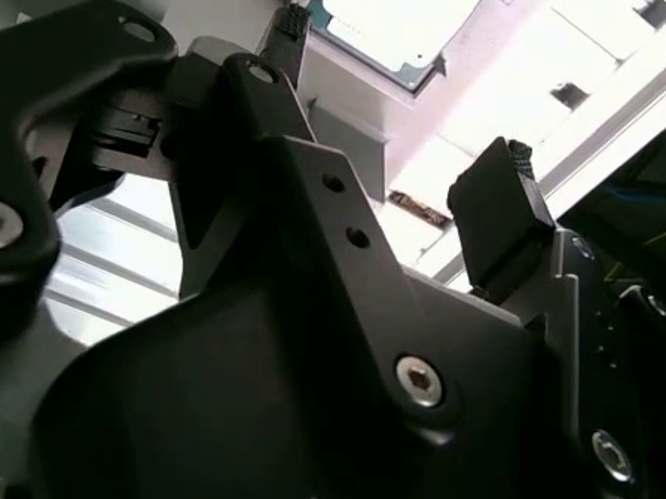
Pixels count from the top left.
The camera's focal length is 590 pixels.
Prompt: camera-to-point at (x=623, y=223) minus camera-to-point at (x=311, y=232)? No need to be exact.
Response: 122 centimeters

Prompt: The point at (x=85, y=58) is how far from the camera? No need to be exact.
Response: 9 centimeters

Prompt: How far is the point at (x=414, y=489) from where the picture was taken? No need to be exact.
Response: 7 centimeters

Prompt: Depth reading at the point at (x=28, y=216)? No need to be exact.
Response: 7 centimeters

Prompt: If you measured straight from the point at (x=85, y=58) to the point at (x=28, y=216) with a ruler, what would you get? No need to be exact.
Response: 4 centimeters

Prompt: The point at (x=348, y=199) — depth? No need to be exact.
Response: 9 centimeters

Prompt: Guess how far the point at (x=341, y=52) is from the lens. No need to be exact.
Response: 20 centimeters

